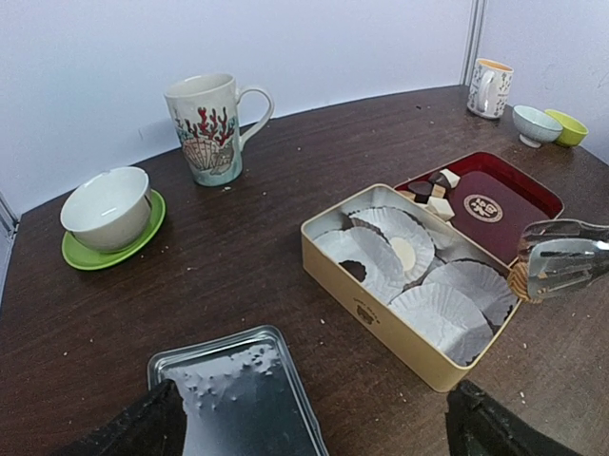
<question>Relative to the patterned mug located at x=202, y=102, which way, left or right in the camera view, is the gripper's sideways misalignment?</question>
<answer>Right.</answer>
<question>Would lifting the patterned mug straight up in the picture leave it on the right side of the image?</question>
<answer>No.</answer>
